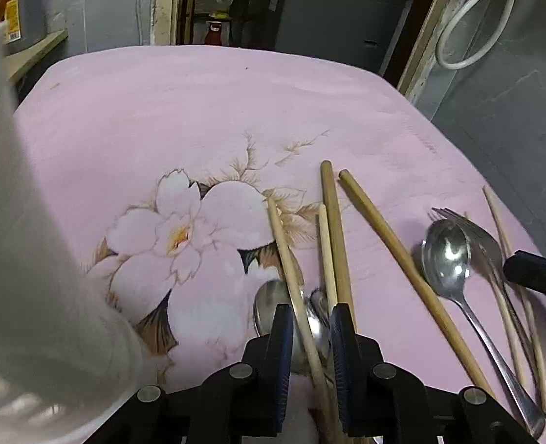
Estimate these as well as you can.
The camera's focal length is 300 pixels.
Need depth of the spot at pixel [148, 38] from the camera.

54.3 cm

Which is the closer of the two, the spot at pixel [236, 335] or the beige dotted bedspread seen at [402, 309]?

Not visible

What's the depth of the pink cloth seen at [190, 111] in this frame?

23.0 cm

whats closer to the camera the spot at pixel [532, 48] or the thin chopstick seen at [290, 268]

The thin chopstick seen at [290, 268]

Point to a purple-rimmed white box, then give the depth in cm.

Not visible

